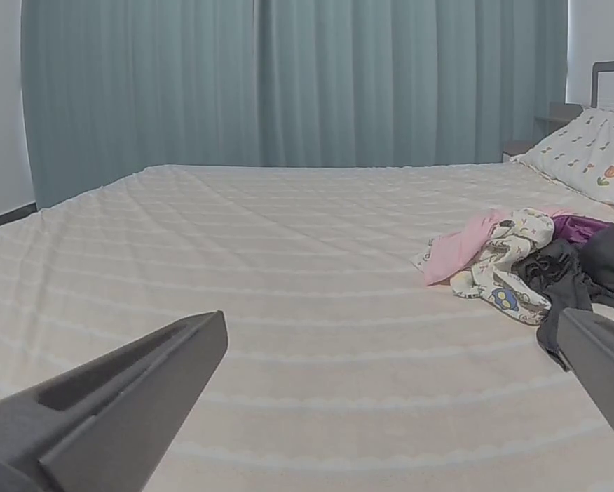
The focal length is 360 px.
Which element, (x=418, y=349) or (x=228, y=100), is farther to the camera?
(x=228, y=100)

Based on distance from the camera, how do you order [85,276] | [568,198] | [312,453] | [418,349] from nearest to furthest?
1. [312,453]
2. [418,349]
3. [85,276]
4. [568,198]

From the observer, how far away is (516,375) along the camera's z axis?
40.3 centimetres

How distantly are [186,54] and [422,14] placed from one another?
1262 mm

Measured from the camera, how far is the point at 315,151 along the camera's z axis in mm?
1834

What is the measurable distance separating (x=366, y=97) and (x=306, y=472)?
1.65 meters

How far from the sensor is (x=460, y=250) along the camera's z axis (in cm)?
59.0

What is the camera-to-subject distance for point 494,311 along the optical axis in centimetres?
52.4

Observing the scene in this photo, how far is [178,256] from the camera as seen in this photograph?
791 millimetres

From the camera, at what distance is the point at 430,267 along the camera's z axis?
2.053ft

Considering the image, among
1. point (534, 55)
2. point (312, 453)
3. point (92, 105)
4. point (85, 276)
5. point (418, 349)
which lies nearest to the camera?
point (312, 453)

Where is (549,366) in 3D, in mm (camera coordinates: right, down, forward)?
(291, 169, 400)

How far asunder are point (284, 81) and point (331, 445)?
1.69 meters

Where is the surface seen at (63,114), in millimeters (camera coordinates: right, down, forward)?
(-1588, -720, 2065)

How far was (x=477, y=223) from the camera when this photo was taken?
0.60 metres

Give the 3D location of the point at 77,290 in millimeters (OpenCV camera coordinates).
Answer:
(-423, 101, 655)

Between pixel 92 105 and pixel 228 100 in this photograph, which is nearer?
pixel 228 100

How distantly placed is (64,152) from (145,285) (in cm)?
206.8

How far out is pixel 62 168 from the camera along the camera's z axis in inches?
87.83

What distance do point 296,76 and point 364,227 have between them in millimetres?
1147

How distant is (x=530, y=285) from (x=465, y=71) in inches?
55.54

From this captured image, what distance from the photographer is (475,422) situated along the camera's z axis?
358mm

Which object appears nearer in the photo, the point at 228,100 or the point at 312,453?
the point at 312,453
